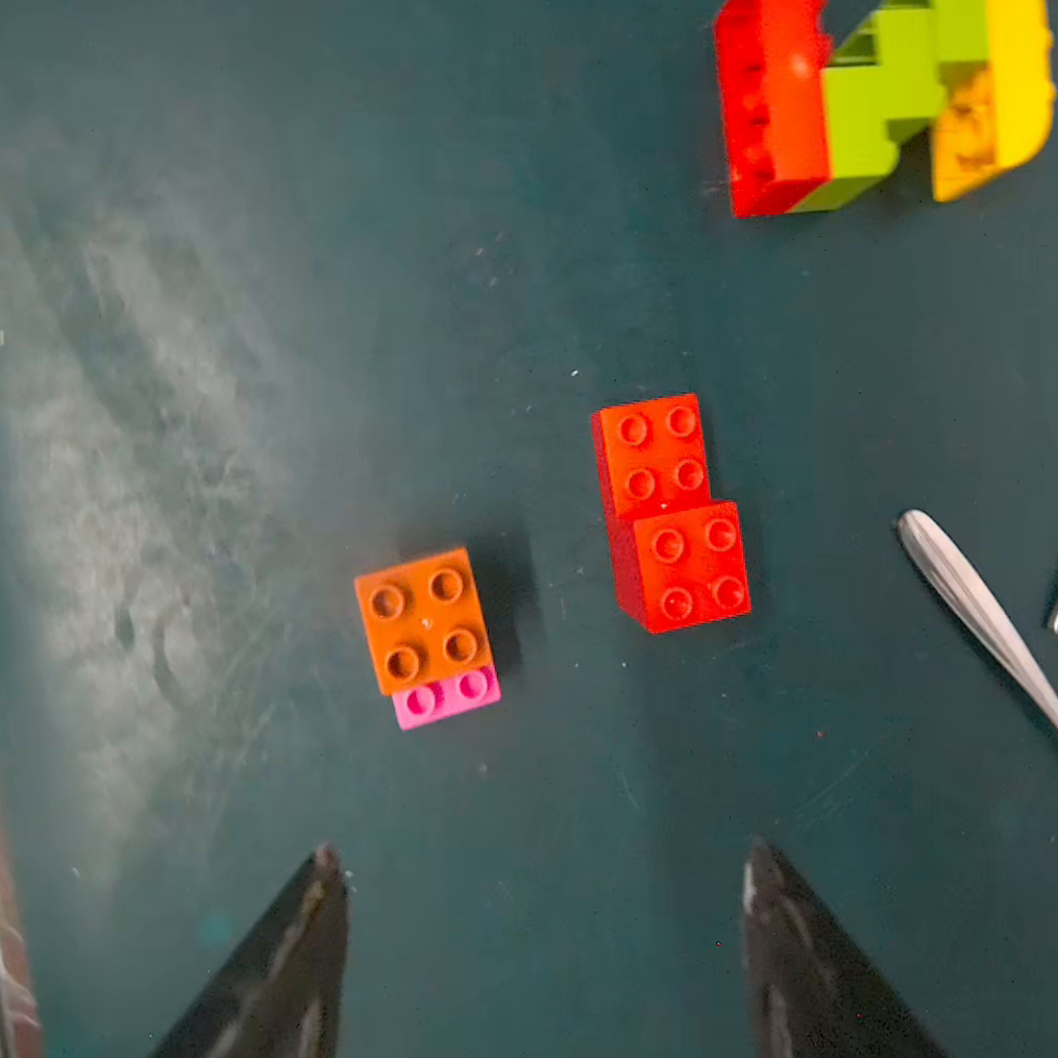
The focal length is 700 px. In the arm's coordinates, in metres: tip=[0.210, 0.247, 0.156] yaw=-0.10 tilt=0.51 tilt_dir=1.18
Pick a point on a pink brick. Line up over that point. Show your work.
Pink brick: at (439, 699)
Going straight down, the gripper lands at: (466, 685)
Offset right in the picture ≈ -0.009 m
Offset up in the picture ≈ -0.005 m
Picture right, in the arm's axes = (cos(yaw), sin(yaw)) = (cos(-0.10), sin(-0.10)) = (0.995, -0.100)
Picture up, in the arm's axes = (-sin(yaw), cos(yaw)) = (0.100, 0.995)
Move = offset right × picture right + offset up × picture up = -0.009 × (0.995, -0.100) + (-0.005) × (0.100, 0.995) = (-0.009, -0.004) m
Target = tip + move = (0.210, 0.247) + (-0.009, -0.004) = (0.201, 0.243) m
Length of the move = √((-0.009)² + (-0.004)²) = 0.010 m
Lined up before moving (within 0.02 m)? 0.010 < 0.02, so yes
